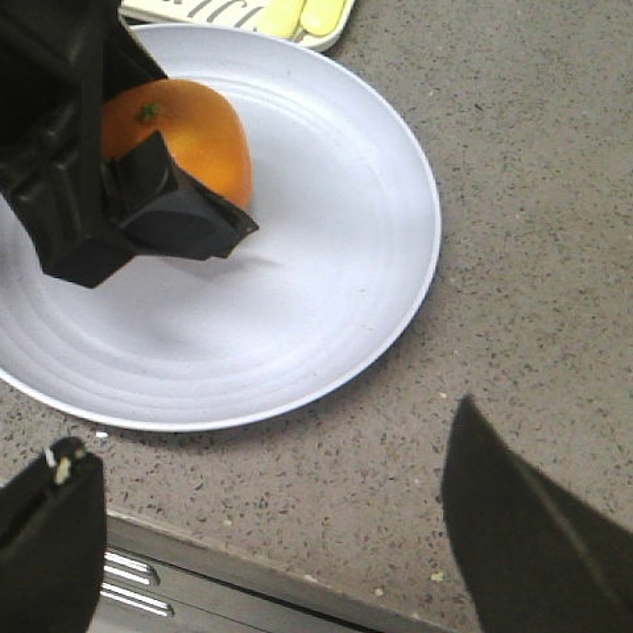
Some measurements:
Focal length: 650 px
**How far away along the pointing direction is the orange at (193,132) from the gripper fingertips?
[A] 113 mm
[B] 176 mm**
B

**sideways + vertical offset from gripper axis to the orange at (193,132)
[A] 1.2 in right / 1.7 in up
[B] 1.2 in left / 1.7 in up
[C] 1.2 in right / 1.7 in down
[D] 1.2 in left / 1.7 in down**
B

